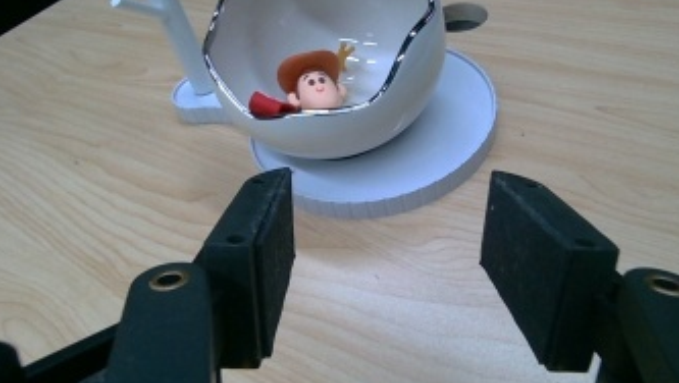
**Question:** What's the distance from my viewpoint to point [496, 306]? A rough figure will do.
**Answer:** approximately 21 cm

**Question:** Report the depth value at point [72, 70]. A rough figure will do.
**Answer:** approximately 47 cm

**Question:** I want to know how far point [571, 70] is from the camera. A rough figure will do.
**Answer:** approximately 31 cm

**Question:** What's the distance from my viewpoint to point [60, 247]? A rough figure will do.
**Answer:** approximately 30 cm

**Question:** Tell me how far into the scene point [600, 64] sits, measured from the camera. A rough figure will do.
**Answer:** approximately 31 cm

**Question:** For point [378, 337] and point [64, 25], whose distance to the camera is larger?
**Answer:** point [64, 25]

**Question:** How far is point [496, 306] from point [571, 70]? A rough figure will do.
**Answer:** approximately 19 cm

